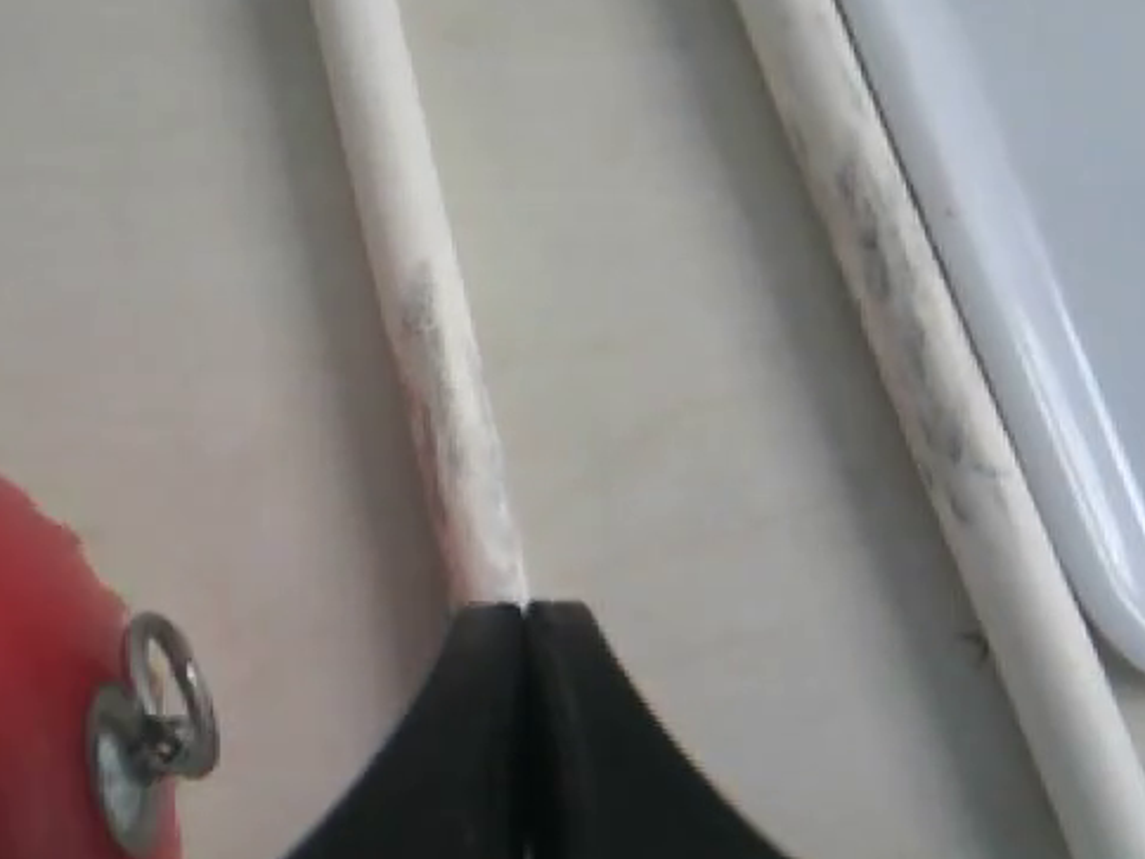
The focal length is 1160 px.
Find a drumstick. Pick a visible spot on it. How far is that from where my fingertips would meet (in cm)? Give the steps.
Where the fingertips would meet: at (527, 688), depth ≈ 12.0 cm
Drumstick: at (1075, 732), depth ≈ 18.3 cm
Forward = object depth − fingertip depth = 18.3 − 12.0 = 6.3 cm
Right of the fingertips ≈ 8.6 cm
Down from the fingertips ≈ 2.3 cm
Straight-line distance = √(forward² + right² + down²) = √(6.3² + 8.6² + 2.3²) = 10.9 cm
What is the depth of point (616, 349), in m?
0.19
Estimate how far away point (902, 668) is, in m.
0.18
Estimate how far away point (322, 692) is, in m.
0.18
